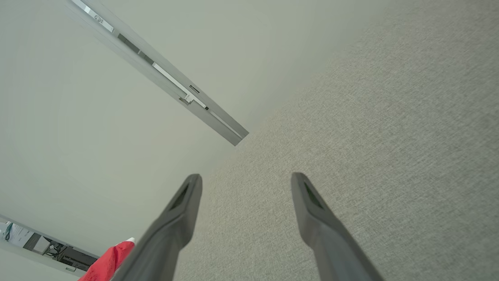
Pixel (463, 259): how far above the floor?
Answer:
It's 0.0 in up.
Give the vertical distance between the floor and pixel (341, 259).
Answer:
It's 4.5 in up.
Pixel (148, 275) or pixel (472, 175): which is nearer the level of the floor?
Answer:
It's pixel (472, 175).
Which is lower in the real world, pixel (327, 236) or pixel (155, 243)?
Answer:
Pixel (327, 236) is lower.
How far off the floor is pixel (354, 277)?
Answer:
Its height is 4.5 in.
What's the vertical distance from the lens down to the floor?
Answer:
The camera is at 7.2 in.
